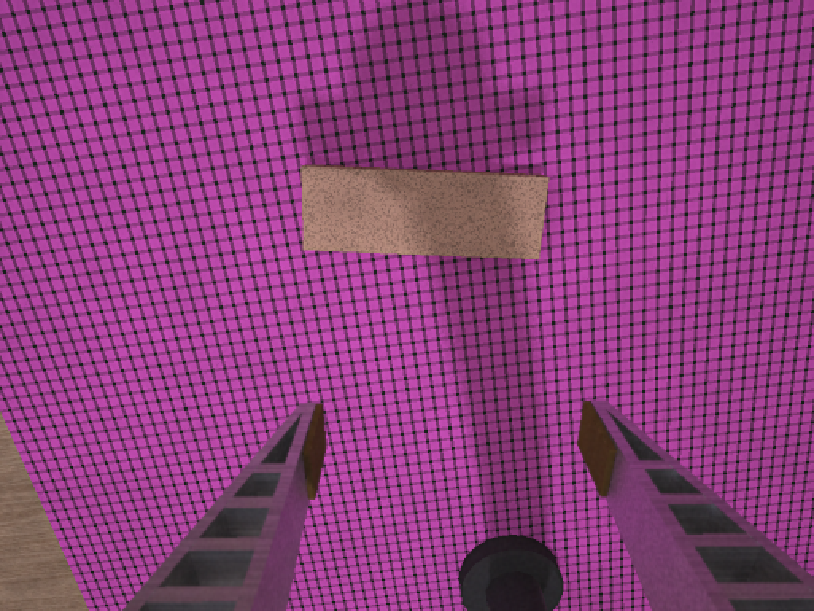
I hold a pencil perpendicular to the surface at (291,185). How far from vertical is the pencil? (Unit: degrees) 0 deg
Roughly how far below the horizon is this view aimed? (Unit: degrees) 72 deg
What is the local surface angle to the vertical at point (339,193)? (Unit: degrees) 90 deg
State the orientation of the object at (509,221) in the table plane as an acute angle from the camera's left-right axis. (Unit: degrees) 2 deg
